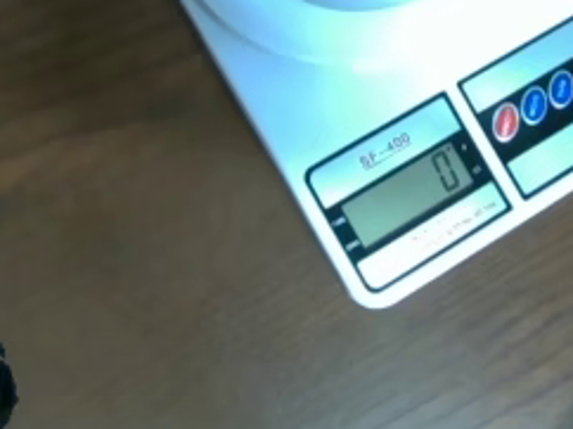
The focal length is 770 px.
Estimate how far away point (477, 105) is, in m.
0.32
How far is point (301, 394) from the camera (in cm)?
30.0
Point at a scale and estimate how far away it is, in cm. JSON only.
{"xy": [443, 105], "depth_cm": 31.5}
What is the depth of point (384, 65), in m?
0.31
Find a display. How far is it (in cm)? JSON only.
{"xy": [434, 176], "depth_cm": 31.0}
